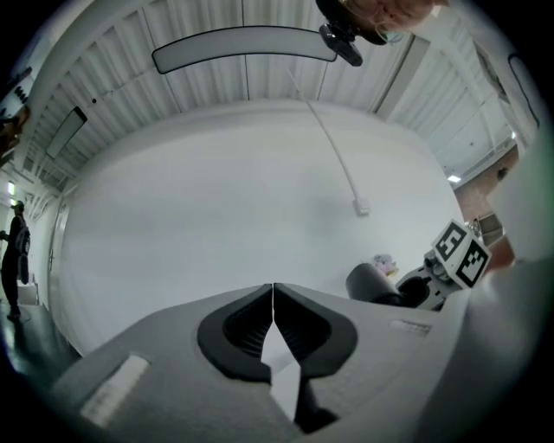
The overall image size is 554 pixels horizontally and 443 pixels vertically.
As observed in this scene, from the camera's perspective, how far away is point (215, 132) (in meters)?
0.835

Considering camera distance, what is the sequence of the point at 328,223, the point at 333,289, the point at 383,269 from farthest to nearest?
1. the point at 328,223
2. the point at 333,289
3. the point at 383,269

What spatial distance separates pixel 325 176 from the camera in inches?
28.83

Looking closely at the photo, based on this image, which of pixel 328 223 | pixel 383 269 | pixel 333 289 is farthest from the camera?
pixel 328 223

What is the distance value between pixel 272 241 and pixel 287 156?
0.538 m

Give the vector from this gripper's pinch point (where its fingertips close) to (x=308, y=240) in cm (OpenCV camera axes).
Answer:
(14.9, 4.7, 49.7)

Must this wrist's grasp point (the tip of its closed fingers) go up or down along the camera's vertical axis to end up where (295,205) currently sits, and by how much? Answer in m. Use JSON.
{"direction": "up", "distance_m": 0.128}

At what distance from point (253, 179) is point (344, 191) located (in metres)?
0.529

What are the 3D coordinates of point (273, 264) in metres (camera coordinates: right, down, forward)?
(-0.011, 0.200, 0.567)

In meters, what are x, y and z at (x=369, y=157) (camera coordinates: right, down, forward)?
(0.715, -0.475, 0.818)

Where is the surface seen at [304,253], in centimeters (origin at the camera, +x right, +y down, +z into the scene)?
(13.3, 15.8, 58.6)

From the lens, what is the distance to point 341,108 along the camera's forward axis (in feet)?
3.431

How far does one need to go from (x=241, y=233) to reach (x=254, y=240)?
73mm

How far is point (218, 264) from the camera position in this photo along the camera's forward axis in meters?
0.557

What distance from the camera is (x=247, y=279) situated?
54.1 cm

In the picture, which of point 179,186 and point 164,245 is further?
point 179,186

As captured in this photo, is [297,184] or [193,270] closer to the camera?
[193,270]

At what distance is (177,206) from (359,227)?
1.026 metres

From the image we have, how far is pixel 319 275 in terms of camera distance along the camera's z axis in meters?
0.556

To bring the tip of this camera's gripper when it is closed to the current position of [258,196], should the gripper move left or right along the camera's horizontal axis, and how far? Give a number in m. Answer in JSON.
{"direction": "left", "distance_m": 0.098}

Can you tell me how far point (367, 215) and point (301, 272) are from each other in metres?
0.501

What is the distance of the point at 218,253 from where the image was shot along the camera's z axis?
573mm

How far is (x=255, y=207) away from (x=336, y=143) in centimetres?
77.4

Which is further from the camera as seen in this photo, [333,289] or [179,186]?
[179,186]

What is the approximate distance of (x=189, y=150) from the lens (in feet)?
2.550

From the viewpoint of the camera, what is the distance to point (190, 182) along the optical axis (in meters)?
0.690

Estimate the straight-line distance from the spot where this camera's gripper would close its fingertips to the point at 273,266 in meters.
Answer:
0.481
